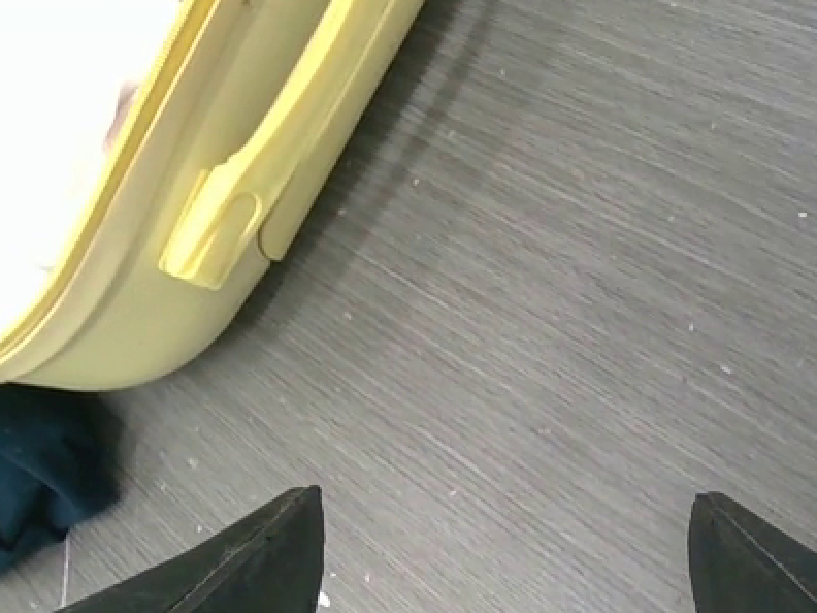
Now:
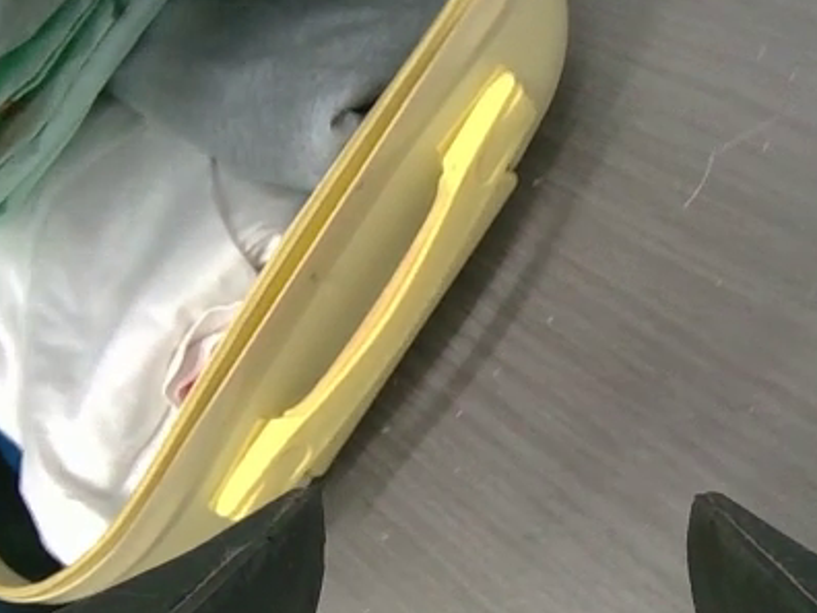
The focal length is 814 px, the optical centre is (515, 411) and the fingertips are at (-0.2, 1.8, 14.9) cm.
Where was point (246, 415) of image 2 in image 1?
[188, 164]
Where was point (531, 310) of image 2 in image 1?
[482, 66]
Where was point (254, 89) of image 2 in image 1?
out of view
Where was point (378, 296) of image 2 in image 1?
[315, 27]
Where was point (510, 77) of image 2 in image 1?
out of view
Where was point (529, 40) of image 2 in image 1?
out of view
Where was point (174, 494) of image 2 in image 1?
[118, 239]
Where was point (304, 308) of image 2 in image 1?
[241, 40]
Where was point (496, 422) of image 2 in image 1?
[455, 183]
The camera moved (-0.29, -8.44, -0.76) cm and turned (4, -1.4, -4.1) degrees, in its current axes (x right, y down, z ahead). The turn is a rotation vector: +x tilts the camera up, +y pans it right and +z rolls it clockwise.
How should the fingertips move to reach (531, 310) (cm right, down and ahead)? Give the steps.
Same point in image 1: (482, 66)
Lens distortion: small
Corrected for the turn = (482, 66) rotated by (-4, 1.4, 4.1) degrees = (525, 131)
Shift in y = 131 - 310 = -179 px
Pixels from centre = 131 - 411 = -280 px
Depth = (focal length * move down - pixels from centre * move ahead) / shift = (814 * (-8.44) - (-280) * (-0.76)) / (-179) = (-6870.16 - 212.8) / (-179) = -7082.96 / (-179) = 39.6 cm
Right of the camera = (x - centre x) * depth / focal length = (531 - 515) * 39.6 / 814 = 0.8 cm
Down from the camera = (y - centre y) * depth / focal length = (310 - 411) * 39.6 / 814 = -4.9 cm
From the fingertips = (right, down, depth) - fingertips = (0.8, -4.9, 39.6) - (-0.2, 1.8, 14.9) = (1.0, -6.7, 24.7) cm
Between the fingers? no
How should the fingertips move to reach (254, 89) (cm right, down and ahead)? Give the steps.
Same point in image 1: out of view, so can't triangulate
Depth ~ 32.3 cm
Right of the camera = (x - centre x) * depth / focal length = (254 - 515) * 32.3 / 814 = -10.4 cm
Down from the camera = (y - centre y) * depth / focal length = (89 - 411) * 32.3 / 814 = -12.8 cm
From the fingertips = (right, down, depth) - fingertips = (-10.4, -12.8, 32.3) - (-0.2, 1.8, 14.9) = (-10.2, -14.6, 17.4) cm
Between the fingers? no
